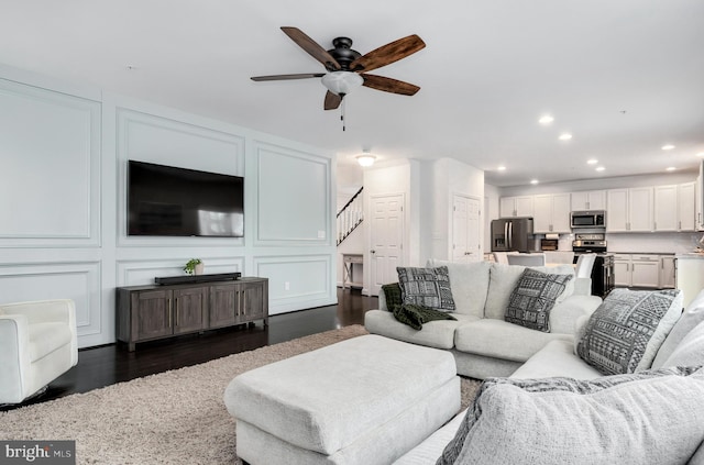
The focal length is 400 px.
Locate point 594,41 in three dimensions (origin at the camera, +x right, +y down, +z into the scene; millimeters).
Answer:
(1793, -1415, 2959)

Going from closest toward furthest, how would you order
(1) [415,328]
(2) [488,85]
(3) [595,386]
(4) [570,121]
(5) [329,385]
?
(3) [595,386] → (5) [329,385] → (1) [415,328] → (2) [488,85] → (4) [570,121]

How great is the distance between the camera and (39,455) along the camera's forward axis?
195 cm

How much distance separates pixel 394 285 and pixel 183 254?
2531mm

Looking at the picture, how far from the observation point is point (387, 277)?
24.4 ft

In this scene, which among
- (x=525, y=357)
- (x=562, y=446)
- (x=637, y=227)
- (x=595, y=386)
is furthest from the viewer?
(x=637, y=227)

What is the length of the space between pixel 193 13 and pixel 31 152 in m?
2.15

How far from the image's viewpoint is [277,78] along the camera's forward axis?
9.64ft

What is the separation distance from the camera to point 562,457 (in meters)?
0.55

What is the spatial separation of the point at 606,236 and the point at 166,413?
32.5 ft

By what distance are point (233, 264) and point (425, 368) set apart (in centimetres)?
368

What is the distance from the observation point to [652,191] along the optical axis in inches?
337

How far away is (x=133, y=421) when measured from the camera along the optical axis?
2.27 metres

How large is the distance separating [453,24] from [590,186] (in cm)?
837

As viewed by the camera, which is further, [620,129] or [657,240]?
[657,240]

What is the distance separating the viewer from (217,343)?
409 cm

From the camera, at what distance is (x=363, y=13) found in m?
2.62

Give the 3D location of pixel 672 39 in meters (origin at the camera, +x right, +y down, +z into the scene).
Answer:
(2.34, -1.41, 2.92)

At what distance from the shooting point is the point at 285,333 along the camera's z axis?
450cm

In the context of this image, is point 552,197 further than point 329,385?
Yes

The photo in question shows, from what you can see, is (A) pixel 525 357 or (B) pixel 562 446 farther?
(A) pixel 525 357

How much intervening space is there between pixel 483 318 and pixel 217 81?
323 centimetres

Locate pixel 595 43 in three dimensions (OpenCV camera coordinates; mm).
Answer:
(1821, -1414, 2992)
